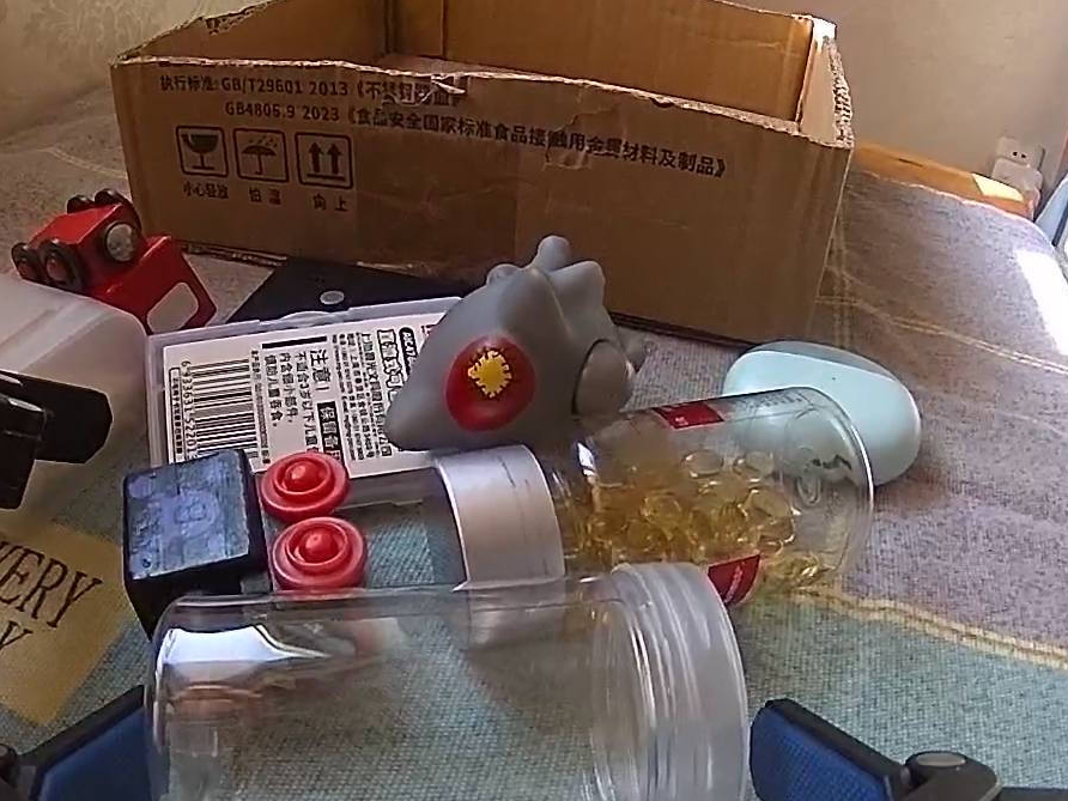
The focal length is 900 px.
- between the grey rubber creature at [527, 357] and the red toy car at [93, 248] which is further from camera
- The red toy car
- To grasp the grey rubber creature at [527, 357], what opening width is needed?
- 3.7cm
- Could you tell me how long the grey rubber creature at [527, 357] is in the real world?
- 5.5cm
